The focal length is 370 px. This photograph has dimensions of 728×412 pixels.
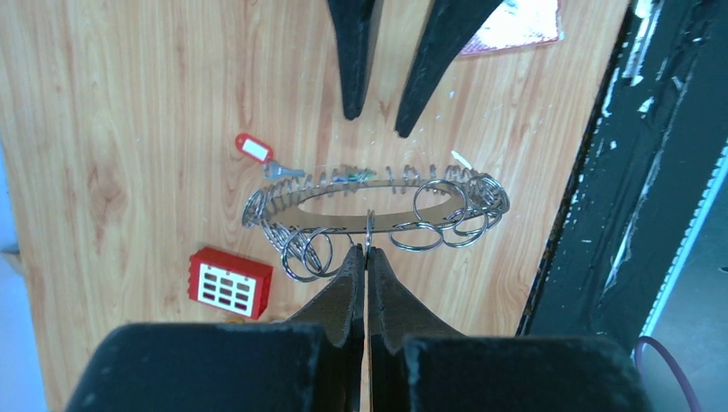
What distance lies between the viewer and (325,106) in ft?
1.329

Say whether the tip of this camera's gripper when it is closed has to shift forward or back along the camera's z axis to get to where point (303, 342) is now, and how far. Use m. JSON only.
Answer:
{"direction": "back", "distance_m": 0.117}

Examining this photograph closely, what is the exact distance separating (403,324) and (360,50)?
0.252 ft

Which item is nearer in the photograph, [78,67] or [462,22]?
[462,22]

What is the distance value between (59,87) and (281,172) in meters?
0.298

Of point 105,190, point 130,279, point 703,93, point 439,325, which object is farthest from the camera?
point 130,279

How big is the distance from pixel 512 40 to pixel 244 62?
27.8 centimetres

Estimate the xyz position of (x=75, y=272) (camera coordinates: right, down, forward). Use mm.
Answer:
(-432, 92, 538)

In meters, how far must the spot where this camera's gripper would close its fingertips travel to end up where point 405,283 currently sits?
0.318

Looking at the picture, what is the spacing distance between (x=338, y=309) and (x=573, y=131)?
371 millimetres

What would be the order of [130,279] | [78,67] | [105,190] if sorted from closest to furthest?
1. [78,67]
2. [105,190]
3. [130,279]

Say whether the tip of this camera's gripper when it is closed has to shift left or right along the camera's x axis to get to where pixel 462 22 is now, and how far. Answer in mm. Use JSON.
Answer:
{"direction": "right", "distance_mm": 25}

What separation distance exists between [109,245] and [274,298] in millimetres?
246

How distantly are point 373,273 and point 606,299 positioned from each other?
0.413 meters

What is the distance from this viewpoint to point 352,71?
0.114m

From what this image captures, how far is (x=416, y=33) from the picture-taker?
0.368 metres

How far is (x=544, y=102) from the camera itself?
1.210 feet

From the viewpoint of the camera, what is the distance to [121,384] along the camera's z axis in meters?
0.030

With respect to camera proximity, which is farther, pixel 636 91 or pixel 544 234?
pixel 544 234

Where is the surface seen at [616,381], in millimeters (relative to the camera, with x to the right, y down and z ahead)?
(21, 14, 31)

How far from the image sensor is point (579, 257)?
0.410m

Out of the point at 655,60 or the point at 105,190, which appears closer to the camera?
the point at 655,60

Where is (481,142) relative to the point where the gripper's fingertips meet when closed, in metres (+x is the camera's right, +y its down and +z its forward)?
(0.118, -0.088, 0.241)

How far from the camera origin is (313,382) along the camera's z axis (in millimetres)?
33

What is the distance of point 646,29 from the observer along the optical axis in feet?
1.104

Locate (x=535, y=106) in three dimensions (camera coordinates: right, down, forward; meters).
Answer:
(0.165, -0.104, 0.371)

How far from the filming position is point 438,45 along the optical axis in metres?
0.103
